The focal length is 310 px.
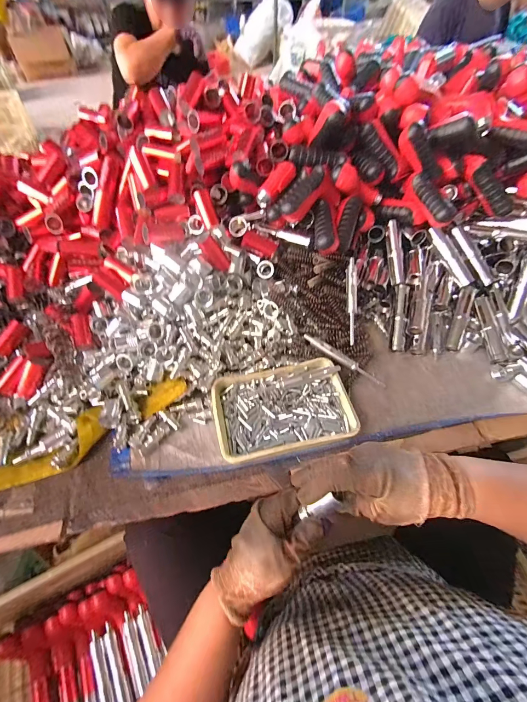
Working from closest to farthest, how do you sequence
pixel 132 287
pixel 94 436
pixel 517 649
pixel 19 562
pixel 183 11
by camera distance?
pixel 517 649 → pixel 94 436 → pixel 132 287 → pixel 19 562 → pixel 183 11

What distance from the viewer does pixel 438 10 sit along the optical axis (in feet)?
3.967

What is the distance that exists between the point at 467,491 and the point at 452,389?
0.271m

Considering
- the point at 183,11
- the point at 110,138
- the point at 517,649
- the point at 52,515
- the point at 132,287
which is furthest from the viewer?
the point at 183,11

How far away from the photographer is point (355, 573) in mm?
376

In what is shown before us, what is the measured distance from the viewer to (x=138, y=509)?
0.411 metres

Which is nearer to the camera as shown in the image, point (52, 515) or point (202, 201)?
point (52, 515)

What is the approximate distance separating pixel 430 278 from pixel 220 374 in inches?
17.83

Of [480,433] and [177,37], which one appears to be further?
[177,37]

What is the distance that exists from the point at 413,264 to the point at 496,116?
0.289 m

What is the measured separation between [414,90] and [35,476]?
840 millimetres

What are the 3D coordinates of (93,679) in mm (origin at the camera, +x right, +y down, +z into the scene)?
(-357, 692, 644)

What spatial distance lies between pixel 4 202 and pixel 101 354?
0.395 m

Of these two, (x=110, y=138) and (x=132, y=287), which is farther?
(x=110, y=138)

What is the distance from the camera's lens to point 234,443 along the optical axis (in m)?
0.443

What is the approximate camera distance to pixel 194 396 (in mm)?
498

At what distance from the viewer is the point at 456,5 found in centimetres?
119.3

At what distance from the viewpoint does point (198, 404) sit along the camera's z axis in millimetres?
488

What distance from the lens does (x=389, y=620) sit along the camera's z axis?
26.7cm

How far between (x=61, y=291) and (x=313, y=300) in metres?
0.459

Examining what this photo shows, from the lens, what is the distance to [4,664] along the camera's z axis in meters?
0.617

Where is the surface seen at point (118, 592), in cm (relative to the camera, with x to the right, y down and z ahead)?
(-32.6, 54.5, 68.8)

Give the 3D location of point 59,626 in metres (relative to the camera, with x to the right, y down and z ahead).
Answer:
(-0.438, 0.594, 0.657)
